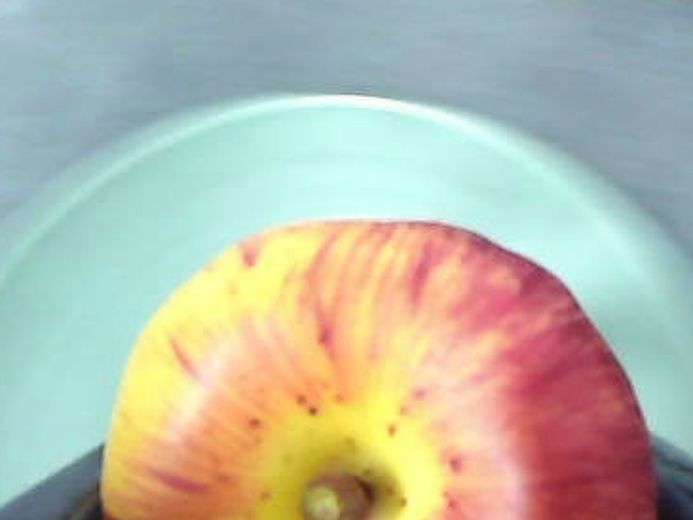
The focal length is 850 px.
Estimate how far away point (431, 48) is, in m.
0.26
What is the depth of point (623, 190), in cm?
23.2
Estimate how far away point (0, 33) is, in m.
0.29
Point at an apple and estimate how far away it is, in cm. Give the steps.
Position in the image: (376, 454)
Endpoints: (103, 478), (653, 474)
Span in pixels = sqrt((653 - 103)^2 + (478 - 474)^2) = 550 px
Actual span: about 6.2 cm
Depth = focal length * actual span / span in pixels = 850 * 6.2 / 550 = 9.6 cm
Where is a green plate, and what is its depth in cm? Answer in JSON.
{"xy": [10, 393], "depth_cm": 23.6}
